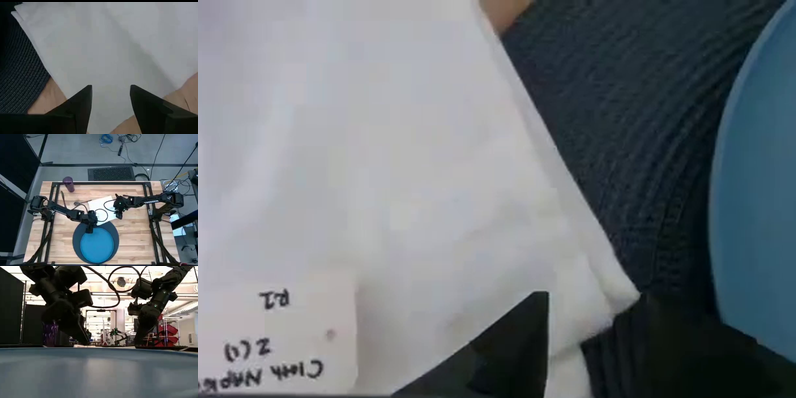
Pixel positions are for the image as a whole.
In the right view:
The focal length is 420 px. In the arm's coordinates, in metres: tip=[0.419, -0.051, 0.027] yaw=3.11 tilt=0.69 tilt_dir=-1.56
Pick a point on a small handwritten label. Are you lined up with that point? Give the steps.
Small handwritten label: at (263, 340)
Spot straight below the gripper: (596, 325)
Gap right in the picture ≈ -0.097 m
Gap up in the picture ≈ -0.007 m
Picture right, in the arm's axes = (cos(yaw), sin(yaw)) = (cos(3.11), sin(3.11)) = (-1.000, 0.032)
Picture up, in the arm's axes = (-sin(yaw), cos(yaw)) = (-0.032, -1.000)
Move = gap right × picture right + gap up × picture up = -0.097 × (-1.000, 0.032) + (-0.007) × (-0.032, -1.000) = (0.097, 0.004) m
New position = tip + move = (0.419, -0.051) + (0.097, 0.004) = (0.516, -0.047) m
Length of the move = √(0.097² + 0.004²) = 0.097 m
Lined up (within 0.02 m)? 0.097 ≥ 0.02, so no
